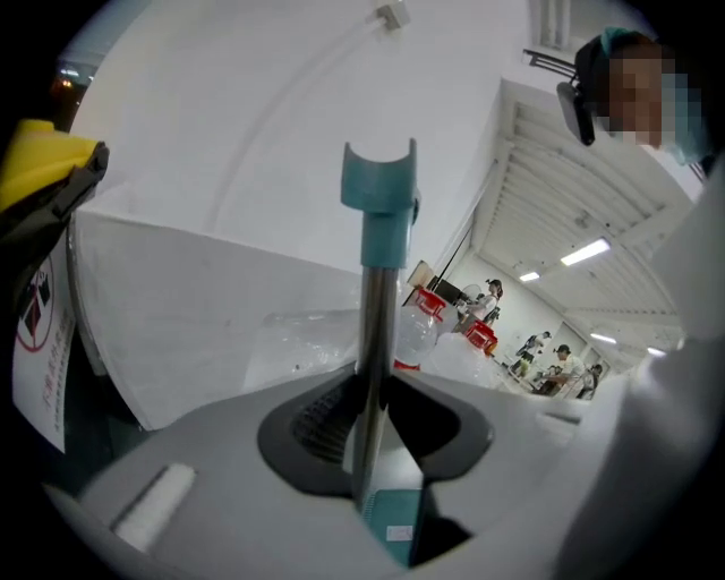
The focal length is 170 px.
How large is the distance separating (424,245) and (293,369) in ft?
3.82

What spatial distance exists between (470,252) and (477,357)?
526.2 centimetres

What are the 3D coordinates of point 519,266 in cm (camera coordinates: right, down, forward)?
(420.2, -59.9, 366.9)

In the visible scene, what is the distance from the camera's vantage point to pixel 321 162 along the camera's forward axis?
0.38 meters

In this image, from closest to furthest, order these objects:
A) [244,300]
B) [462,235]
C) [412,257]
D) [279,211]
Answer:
[244,300] → [279,211] → [412,257] → [462,235]

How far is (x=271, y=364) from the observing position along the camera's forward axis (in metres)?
0.44

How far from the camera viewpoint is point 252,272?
0.22 meters

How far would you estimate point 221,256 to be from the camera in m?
0.18

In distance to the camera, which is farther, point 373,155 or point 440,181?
point 440,181

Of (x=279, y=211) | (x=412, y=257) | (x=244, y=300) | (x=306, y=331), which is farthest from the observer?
(x=412, y=257)

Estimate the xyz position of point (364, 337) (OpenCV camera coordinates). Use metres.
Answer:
(0.000, 0.026, 0.089)

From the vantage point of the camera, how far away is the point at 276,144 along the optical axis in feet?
0.91

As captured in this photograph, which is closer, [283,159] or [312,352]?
[283,159]

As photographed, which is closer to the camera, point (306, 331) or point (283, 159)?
point (283, 159)

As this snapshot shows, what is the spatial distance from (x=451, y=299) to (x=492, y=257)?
139.95 inches

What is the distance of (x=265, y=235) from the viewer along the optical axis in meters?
0.39

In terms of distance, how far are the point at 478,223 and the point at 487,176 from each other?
6.134 feet

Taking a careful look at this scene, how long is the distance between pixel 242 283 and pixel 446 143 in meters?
1.06

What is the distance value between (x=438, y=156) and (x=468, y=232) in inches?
130.72

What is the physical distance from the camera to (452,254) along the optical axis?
124.19 inches

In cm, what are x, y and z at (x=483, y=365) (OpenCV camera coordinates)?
(46.8, 30.1, 55.9)

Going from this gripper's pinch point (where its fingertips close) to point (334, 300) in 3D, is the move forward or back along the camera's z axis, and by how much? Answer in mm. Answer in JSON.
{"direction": "forward", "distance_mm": 308}

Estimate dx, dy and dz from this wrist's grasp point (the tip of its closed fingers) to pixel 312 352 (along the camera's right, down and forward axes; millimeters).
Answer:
(-189, 172, 457)

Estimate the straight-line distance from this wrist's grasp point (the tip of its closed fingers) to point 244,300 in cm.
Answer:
23.5

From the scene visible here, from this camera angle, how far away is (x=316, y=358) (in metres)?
0.61

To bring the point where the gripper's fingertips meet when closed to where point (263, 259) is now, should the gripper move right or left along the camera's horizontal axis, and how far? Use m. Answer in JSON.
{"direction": "left", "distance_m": 0.153}

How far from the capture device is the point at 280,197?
14.23 inches
